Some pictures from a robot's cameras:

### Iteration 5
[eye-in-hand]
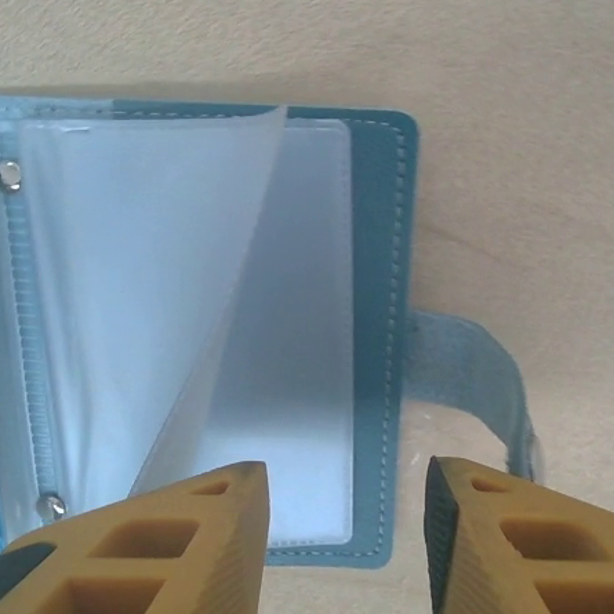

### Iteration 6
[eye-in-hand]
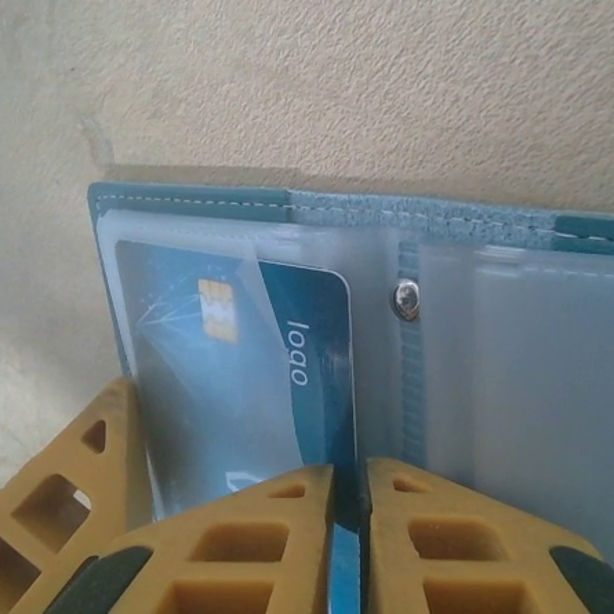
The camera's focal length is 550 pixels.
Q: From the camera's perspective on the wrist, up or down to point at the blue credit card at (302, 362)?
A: up
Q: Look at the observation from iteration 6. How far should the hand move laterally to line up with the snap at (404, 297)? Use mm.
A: right 8
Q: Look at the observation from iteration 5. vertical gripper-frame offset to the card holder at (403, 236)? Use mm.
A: up 32
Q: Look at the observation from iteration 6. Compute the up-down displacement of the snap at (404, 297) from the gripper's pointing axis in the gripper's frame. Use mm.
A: up 36
